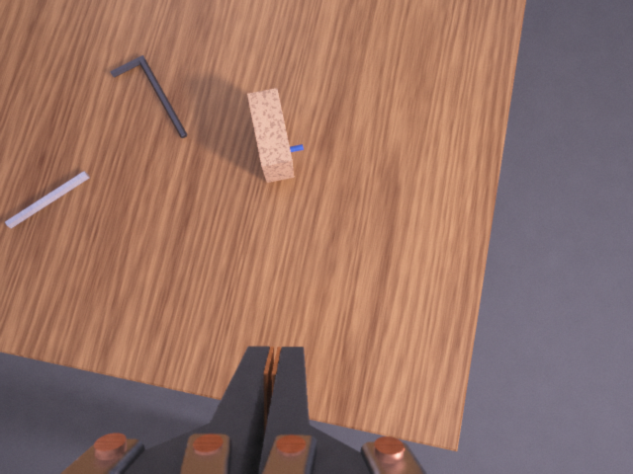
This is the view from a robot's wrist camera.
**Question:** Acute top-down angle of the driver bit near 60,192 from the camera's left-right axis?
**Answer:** 36 degrees

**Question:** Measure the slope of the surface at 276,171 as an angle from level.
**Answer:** 90 degrees

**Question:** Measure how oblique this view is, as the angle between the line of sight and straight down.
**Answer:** 9 degrees

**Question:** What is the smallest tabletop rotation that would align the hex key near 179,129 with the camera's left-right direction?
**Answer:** 60 degrees

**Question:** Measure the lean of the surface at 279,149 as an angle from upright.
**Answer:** 90 degrees

